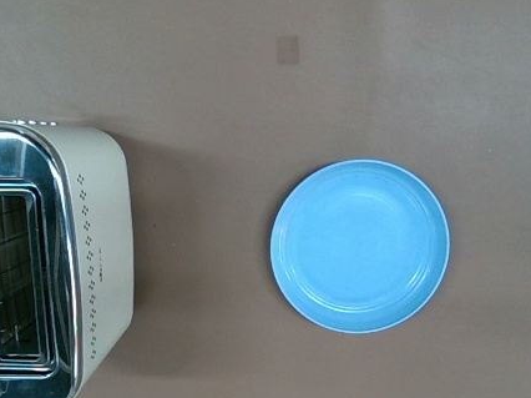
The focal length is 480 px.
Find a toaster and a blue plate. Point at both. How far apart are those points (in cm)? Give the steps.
Toaster: at (38, 189), depth ≈ 37.0 cm
Blue plate: at (359, 250), depth ≈ 55.3 cm
Gap in the image plane ≈ 28.9 cm
Depth gap = 55.3 − 37.0 = 18.3 cm
Distance = √(gap in the image plane² + depth gap²) = √(28.9² + 18.3²) = 34.2 cm
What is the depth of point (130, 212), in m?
0.530
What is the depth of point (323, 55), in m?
0.518
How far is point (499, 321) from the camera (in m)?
0.574
